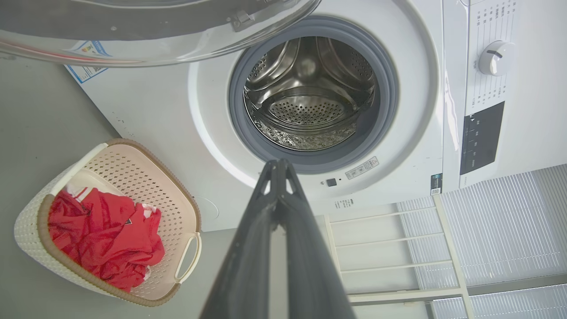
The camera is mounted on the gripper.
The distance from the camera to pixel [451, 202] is 1.671m.
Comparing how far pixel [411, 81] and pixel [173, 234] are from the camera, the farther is pixel [173, 234].
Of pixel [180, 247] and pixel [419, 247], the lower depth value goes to pixel [180, 247].
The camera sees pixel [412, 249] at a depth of 1.666m.
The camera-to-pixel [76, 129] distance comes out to 0.463m.
